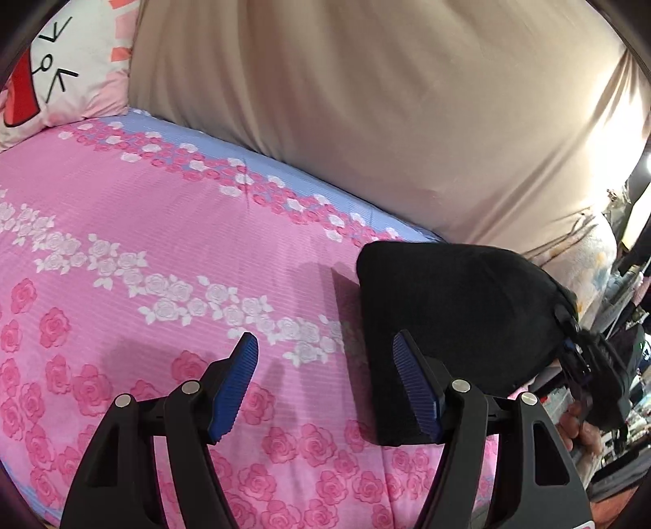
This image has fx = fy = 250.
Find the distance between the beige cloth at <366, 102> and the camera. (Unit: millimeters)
372
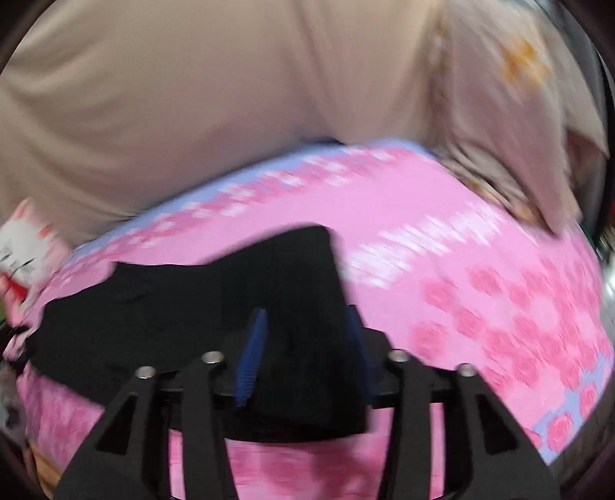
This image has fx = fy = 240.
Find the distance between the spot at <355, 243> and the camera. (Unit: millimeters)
251
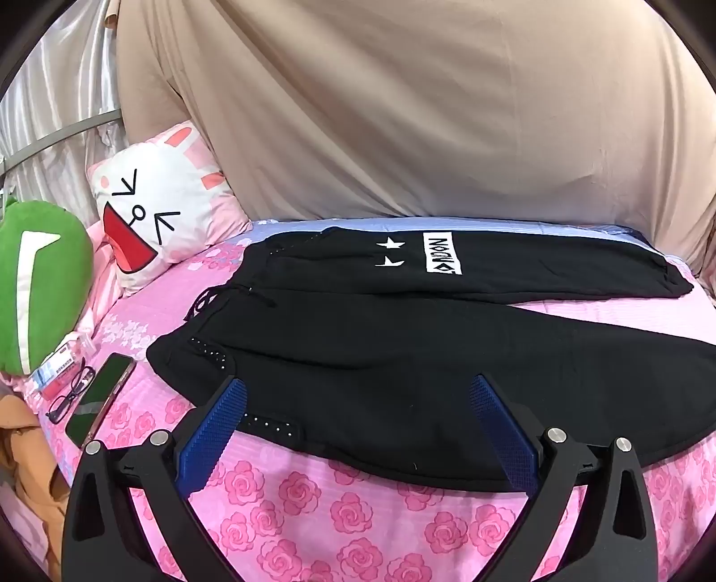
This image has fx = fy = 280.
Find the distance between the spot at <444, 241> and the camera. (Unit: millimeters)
437
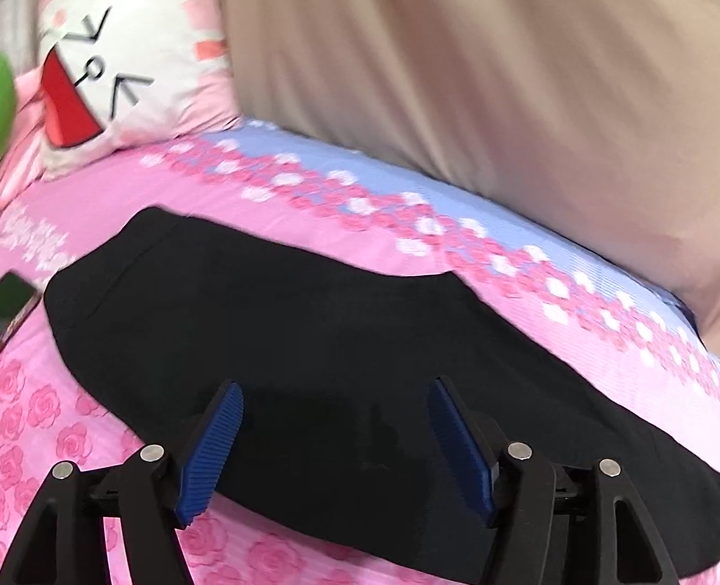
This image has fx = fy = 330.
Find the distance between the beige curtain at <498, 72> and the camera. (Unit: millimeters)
310
